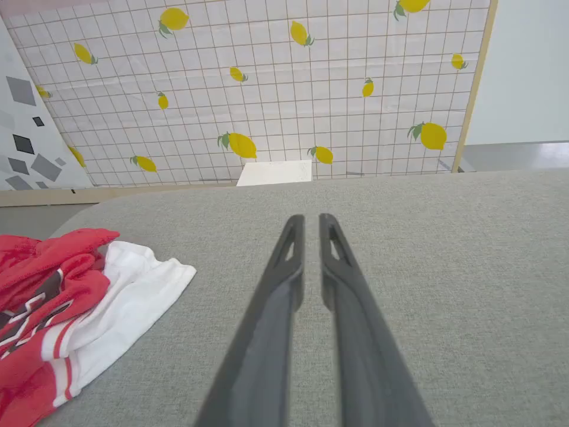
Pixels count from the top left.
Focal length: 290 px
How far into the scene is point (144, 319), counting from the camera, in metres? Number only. 0.25
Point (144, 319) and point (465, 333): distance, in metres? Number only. 0.26
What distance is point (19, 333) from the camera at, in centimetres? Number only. 21
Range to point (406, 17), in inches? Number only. 26
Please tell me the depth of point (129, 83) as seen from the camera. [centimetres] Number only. 82
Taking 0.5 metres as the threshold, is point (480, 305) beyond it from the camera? No
